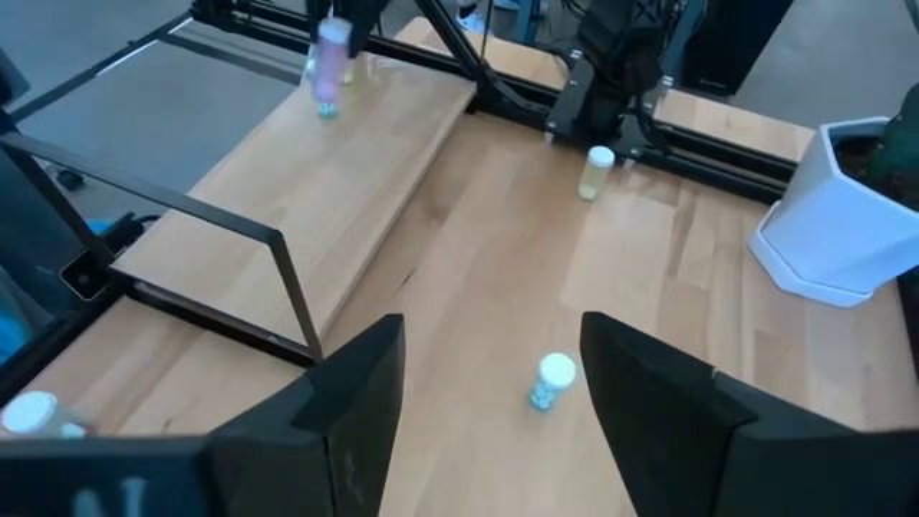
Poking the pink bottle @ [333, 26] so it drifts toward the whitish medicine bottle @ [600, 157]: left or right side, as the camera sees it? left
Suppose the robot spins its wrist half a turn around the camera's viewing axis. Would the pink bottle @ [333, 26] then appear right or left of the whitish medicine bottle @ [600, 157]? right
In a depth map where nearer surfaces are rendered brighter, which of the pink bottle @ [333, 26] or the whitish medicine bottle @ [600, 157] would appear brighter? the pink bottle
